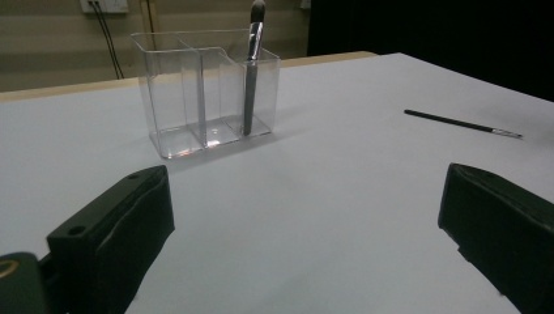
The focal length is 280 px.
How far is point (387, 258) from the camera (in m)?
0.201
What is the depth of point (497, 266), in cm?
7.1
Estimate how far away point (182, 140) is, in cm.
26.7
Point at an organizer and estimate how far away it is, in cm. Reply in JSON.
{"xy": [192, 64], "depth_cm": 23.5}
